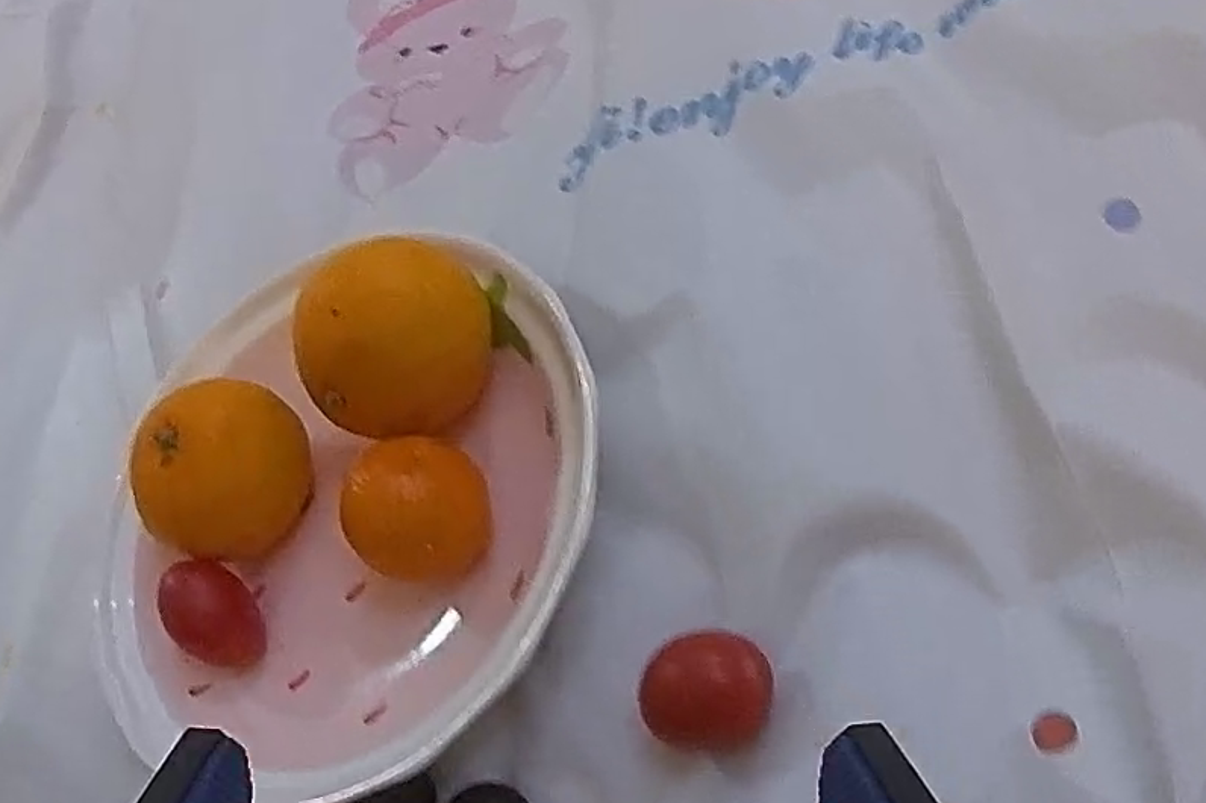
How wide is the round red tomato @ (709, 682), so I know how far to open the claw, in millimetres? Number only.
30
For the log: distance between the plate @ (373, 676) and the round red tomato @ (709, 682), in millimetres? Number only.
116
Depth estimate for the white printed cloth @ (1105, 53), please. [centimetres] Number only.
21.2
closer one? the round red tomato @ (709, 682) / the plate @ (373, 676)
round red tomato
